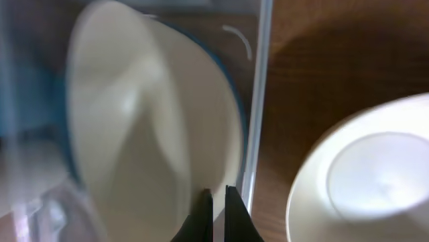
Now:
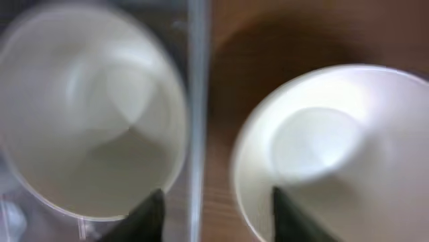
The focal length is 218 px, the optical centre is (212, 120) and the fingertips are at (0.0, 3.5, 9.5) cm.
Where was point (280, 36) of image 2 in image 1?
[350, 45]
